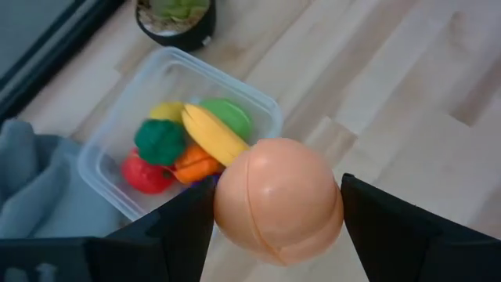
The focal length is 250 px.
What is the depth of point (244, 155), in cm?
10.0
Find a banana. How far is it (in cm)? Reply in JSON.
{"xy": [221, 143], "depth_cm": 24.7}
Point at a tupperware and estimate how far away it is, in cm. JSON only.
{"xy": [174, 77], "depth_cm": 34.9}
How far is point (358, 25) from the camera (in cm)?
32.4
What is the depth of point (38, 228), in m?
0.277
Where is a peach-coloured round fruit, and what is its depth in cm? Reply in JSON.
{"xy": [279, 202], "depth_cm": 8.8}
